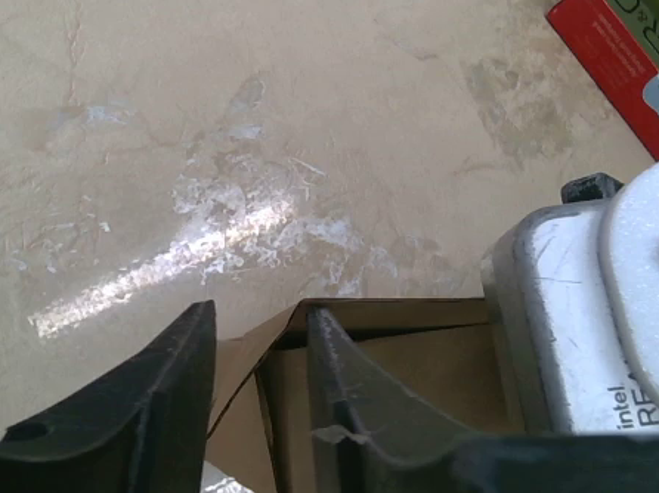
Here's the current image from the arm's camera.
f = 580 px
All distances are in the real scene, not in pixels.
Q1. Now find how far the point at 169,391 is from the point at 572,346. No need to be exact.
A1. 6 cm.

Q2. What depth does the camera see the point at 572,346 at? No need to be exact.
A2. 8 cm.

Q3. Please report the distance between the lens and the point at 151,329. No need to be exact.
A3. 26 cm.

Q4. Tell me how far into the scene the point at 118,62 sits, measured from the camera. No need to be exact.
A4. 28 cm.

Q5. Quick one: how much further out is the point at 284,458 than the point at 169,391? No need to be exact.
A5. 9 cm.

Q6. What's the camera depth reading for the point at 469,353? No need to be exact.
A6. 21 cm.

